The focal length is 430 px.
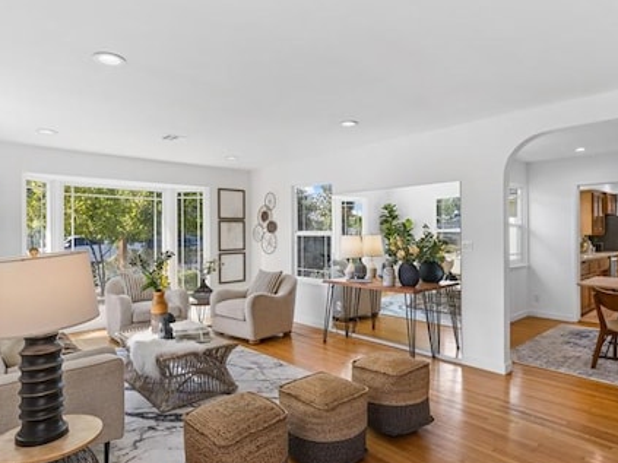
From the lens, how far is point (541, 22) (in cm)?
224

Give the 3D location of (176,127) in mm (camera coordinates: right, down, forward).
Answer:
(-1328, -1035, 4274)

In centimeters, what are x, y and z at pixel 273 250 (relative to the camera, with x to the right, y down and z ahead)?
(-55, 30, 670)

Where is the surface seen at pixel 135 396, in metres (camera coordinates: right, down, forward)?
(-1.45, 1.37, 3.55)

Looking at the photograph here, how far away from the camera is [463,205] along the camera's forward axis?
14.2 ft

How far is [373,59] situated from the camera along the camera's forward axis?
267 centimetres

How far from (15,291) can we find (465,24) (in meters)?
2.40

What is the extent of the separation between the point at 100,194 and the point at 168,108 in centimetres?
299

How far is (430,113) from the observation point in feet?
12.8

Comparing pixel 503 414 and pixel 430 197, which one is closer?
pixel 503 414

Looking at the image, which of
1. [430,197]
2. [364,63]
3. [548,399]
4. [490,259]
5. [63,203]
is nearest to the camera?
[364,63]

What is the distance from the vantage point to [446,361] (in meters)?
4.45

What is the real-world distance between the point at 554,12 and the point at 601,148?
428cm

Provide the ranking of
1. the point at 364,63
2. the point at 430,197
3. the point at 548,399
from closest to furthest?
the point at 364,63
the point at 548,399
the point at 430,197

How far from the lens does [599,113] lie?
3.39 meters

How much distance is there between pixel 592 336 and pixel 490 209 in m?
2.57

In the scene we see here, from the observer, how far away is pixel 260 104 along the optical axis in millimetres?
3565

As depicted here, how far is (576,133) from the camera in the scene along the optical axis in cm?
469

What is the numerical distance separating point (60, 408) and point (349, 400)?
1473 millimetres

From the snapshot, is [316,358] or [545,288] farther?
[545,288]

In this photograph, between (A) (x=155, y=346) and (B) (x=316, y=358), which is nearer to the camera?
(A) (x=155, y=346)

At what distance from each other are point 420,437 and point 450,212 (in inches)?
155

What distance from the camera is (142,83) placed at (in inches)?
119
